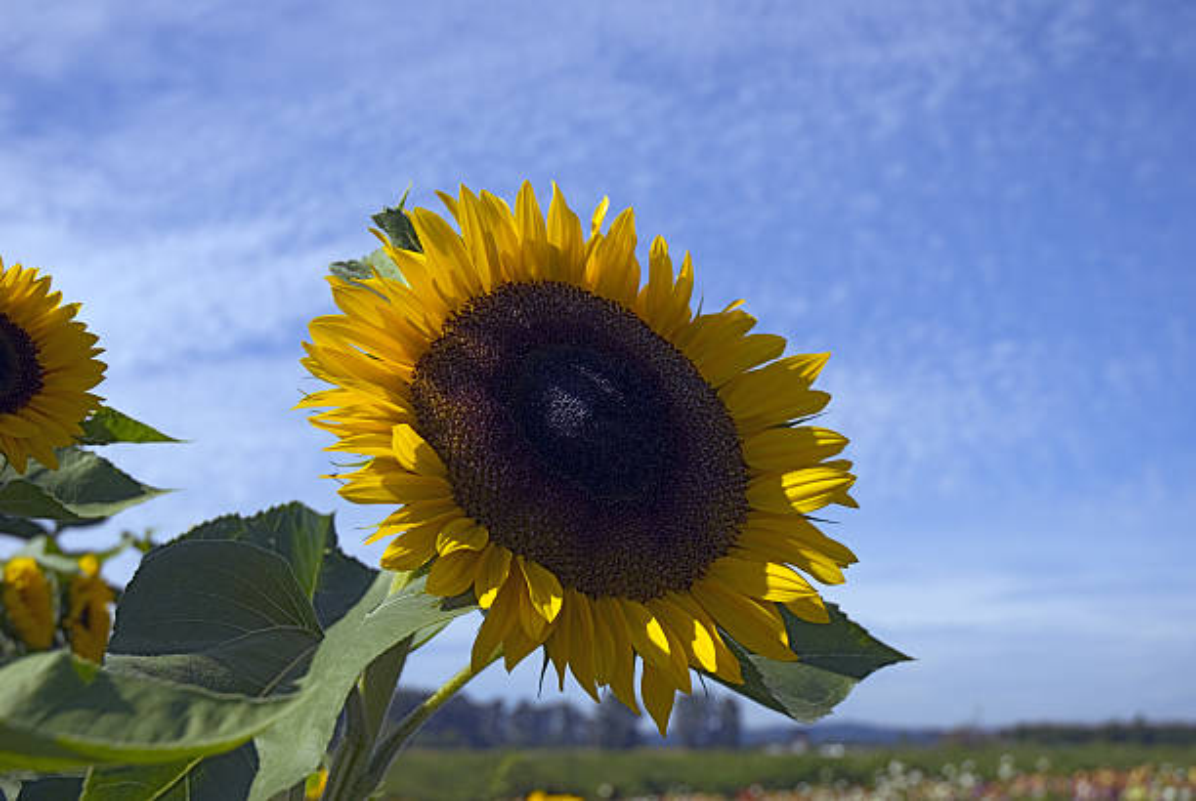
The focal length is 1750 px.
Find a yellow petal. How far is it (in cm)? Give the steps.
Position in the image: (759, 579)
Opposite edges: (706, 569), (815, 592)
Size in the image = sqrt((815 - 706)**2 + (592 - 569)**2) = 111 px
Actual size ~ 3.4 cm
Depth = focal length * actual size / size in the image = 1750 * 3.4 / 111 = 53.6 cm
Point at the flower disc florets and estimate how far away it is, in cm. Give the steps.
Position in the image: (583, 438)
Opposite edges: (450, 321), (720, 555)
Size in the image = sqrt((720 - 450)**2 + (555 - 321)**2) = 357 px
Actual size ~ 11.3 cm
Depth = focal length * actual size / size in the image = 1750 * 11.3 / 357 = 55.4 cm
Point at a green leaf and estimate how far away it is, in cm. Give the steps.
Position in the image: (215, 620)
Opposite edges: (118, 610), (319, 630)
Size in the image = sqrt((319 - 118)**2 + (630 - 610)**2) = 202 px
Actual size ~ 5.6 cm
Depth = focal length * actual size / size in the image = 1750 * 5.6 / 202 = 48.5 cm
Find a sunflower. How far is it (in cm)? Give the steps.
Position in the image: (583, 446)
Opposite edges: (333, 278), (825, 618)
Size in the image = sqrt((825 - 333)**2 + (618 - 278)**2) = 598 px
Actual size ~ 18.7 cm
Depth = focal length * actual size / size in the image = 1750 * 18.7 / 598 = 54.7 cm
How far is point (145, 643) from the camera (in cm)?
47.5
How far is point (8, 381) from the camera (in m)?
0.72
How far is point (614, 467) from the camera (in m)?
0.56
